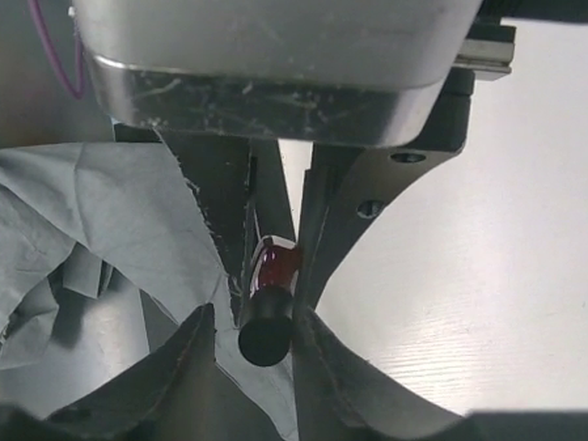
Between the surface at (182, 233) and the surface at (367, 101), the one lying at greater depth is the surface at (182, 233).
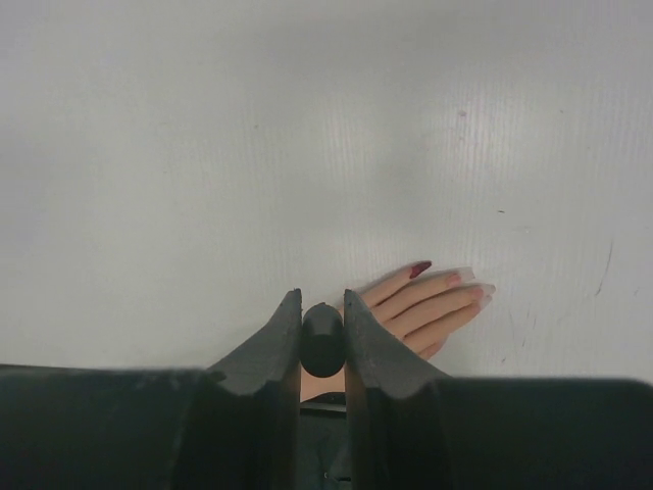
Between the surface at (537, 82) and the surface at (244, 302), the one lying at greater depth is the surface at (244, 302).
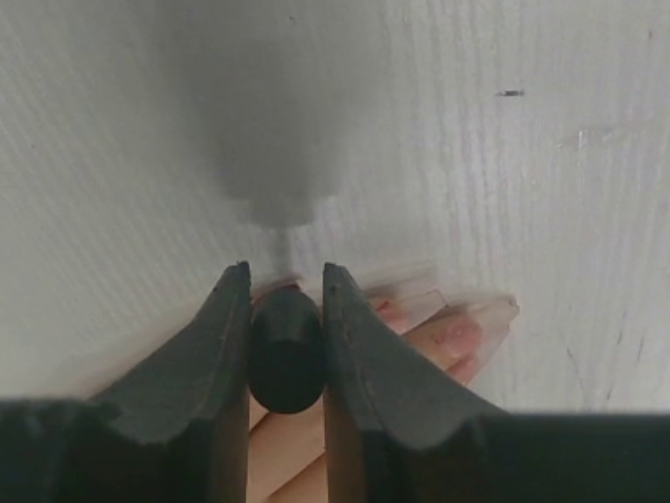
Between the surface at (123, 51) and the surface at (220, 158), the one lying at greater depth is the surface at (220, 158).
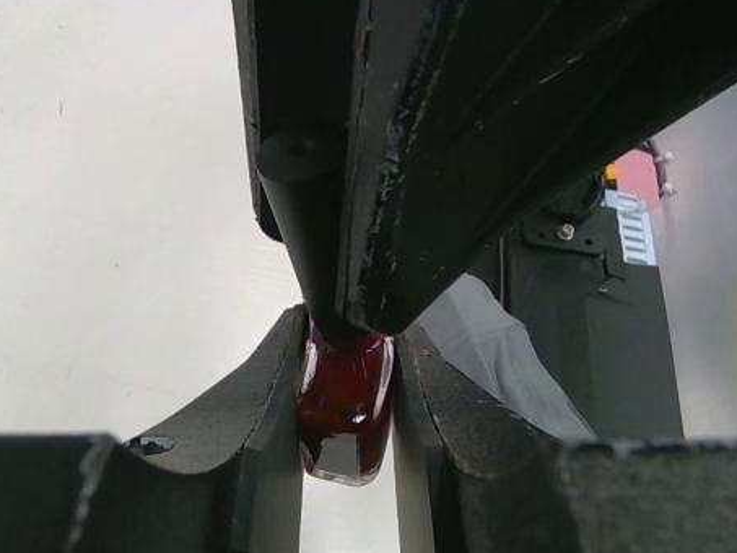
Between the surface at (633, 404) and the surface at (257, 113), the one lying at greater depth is the surface at (633, 404).
